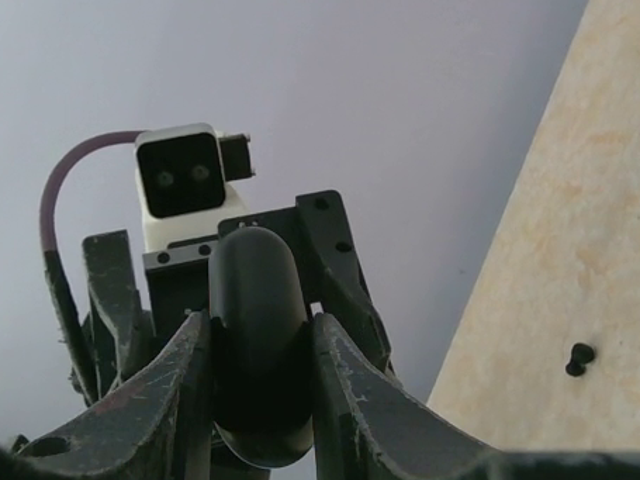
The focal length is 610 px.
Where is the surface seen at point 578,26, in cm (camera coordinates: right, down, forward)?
(31.4, -26.0, 75.5)

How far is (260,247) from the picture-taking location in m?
0.15

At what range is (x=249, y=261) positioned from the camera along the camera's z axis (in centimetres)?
15.0

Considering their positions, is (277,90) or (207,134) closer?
(207,134)

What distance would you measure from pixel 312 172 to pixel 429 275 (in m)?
0.20

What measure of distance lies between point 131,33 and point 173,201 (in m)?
0.49

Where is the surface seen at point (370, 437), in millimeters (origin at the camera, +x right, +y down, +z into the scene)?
(6, 25, 77)

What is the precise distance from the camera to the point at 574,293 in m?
0.53

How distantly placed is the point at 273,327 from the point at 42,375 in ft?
2.39

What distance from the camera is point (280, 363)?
0.13m

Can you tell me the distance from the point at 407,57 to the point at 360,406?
0.71 meters

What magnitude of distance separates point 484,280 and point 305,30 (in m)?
0.36

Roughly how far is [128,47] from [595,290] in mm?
569

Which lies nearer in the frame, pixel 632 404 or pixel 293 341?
pixel 293 341

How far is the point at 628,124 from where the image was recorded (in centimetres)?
53.9

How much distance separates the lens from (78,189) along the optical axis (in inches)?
28.79

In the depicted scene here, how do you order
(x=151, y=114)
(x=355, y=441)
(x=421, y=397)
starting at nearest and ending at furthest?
(x=355, y=441), (x=151, y=114), (x=421, y=397)

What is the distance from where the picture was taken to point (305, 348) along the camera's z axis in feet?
0.45

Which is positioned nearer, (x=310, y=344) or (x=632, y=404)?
(x=310, y=344)

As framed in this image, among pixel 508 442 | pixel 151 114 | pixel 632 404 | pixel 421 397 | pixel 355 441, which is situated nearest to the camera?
pixel 355 441

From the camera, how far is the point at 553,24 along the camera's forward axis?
0.75 m

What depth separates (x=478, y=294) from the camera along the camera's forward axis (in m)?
0.71

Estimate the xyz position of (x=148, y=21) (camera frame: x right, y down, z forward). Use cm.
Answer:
(-20.6, -26.1, 71.5)
